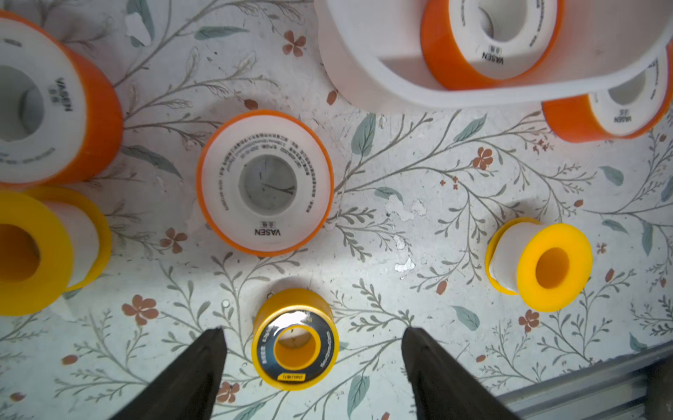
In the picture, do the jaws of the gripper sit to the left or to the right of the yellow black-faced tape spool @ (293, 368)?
right

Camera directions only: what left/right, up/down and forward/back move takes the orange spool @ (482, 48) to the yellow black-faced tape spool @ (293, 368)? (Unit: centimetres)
left: 10.7 centimetres, then down: 17.6 centimetres, then forward: 1.4 centimetres

